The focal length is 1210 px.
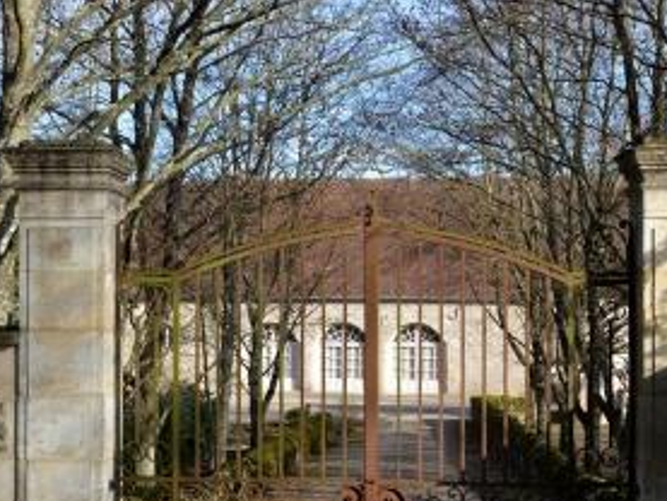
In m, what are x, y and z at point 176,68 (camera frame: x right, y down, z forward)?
(-1.29, -1.49, 10.03)

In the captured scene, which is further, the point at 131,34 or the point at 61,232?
the point at 131,34

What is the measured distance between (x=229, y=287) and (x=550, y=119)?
215 inches

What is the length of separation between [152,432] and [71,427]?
48.9 inches

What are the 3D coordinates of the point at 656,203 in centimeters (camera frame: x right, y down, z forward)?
(194, -28, 728)

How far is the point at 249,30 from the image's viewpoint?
14333mm

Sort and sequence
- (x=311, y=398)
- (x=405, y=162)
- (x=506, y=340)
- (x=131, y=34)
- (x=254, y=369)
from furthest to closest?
(x=311, y=398) → (x=405, y=162) → (x=131, y=34) → (x=254, y=369) → (x=506, y=340)

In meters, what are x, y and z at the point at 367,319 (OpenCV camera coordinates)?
(0.21, 0.42, 7.40)

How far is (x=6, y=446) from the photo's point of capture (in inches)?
300

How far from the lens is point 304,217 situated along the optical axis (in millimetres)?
19026

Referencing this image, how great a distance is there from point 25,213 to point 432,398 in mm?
23394

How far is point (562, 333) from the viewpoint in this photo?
514 inches

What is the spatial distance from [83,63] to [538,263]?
306 inches

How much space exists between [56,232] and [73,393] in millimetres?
1007

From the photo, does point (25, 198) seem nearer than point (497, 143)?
Yes

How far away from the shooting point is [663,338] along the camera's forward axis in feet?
24.1

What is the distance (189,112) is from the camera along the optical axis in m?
15.2

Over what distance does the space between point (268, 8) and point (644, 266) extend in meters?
4.19

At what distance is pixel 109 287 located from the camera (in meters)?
7.62

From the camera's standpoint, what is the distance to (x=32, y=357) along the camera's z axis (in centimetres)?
758

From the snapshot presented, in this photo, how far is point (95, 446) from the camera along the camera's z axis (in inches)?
295

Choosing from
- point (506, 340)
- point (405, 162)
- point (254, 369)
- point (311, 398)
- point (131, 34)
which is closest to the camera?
point (506, 340)

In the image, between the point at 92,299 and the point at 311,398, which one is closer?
the point at 92,299
